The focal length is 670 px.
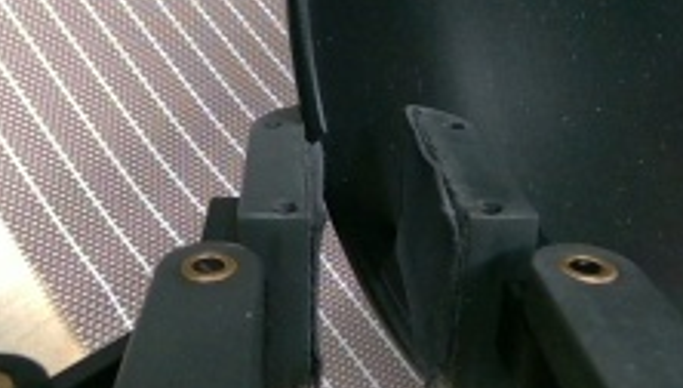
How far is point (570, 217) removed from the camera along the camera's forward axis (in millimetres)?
153

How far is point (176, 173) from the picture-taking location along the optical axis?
0.698 feet

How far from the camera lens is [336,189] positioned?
100mm

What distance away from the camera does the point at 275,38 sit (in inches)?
10.13

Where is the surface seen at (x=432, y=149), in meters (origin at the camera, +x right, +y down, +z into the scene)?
(0.012, -0.006, 0.093)

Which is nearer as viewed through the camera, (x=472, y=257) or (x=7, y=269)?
(x=472, y=257)

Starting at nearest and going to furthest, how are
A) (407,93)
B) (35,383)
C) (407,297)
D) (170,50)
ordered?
(35,383)
(407,297)
(407,93)
(170,50)

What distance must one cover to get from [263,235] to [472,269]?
0.024 metres

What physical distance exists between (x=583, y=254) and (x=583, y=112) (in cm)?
8.8

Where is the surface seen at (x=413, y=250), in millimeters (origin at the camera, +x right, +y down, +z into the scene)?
(10, 8, 95)

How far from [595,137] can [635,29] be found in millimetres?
29

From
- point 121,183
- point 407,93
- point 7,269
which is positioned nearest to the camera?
point 407,93

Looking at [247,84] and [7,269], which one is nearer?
[7,269]

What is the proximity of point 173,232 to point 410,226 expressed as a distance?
12.2 centimetres

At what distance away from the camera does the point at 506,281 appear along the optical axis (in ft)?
0.257

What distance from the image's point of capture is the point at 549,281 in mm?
70

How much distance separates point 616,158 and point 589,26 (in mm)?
32

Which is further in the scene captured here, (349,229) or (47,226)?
(47,226)

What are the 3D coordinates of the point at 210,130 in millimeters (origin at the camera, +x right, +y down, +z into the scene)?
(-45, -22, 226)

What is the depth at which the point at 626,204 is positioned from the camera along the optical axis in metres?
0.161

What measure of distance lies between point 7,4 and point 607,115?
0.190 m

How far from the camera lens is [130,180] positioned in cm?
20.6

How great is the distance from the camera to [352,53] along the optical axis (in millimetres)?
107
